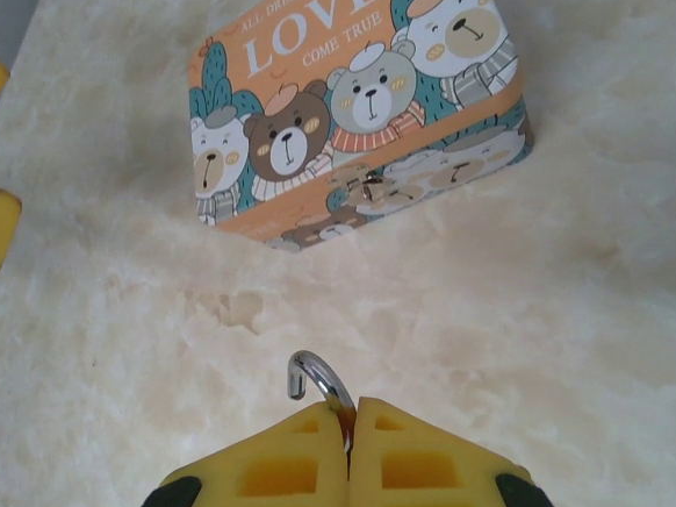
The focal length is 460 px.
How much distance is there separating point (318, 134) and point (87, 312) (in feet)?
0.96

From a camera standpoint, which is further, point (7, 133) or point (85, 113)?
point (7, 133)

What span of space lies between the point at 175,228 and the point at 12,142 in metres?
0.34

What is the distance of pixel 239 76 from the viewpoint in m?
0.26

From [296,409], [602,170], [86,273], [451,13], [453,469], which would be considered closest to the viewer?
[453,469]

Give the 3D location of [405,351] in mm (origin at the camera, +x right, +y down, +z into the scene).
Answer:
(37, 53, 249)

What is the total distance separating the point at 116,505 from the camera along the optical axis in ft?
1.06

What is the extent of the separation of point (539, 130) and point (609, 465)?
0.539 feet

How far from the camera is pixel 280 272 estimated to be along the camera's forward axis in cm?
30.3

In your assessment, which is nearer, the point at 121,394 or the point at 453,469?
the point at 453,469

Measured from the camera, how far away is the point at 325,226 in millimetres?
270

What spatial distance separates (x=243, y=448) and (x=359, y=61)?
19.5cm

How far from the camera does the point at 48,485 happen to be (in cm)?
36.3

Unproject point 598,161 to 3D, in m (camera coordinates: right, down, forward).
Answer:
(0.130, -0.046, 0.225)

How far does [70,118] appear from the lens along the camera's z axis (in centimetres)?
49.5

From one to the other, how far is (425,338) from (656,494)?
0.380ft

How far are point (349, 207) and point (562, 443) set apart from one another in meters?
0.15

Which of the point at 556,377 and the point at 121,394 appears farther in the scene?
the point at 121,394

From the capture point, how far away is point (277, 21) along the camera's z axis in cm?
25.6

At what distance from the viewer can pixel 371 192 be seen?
9.48 inches

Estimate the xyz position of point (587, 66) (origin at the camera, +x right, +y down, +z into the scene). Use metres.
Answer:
(0.132, -0.099, 0.239)

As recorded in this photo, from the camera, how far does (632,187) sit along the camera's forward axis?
215 mm

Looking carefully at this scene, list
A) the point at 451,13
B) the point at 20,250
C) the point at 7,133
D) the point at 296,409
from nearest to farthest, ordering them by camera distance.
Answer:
the point at 451,13
the point at 296,409
the point at 20,250
the point at 7,133
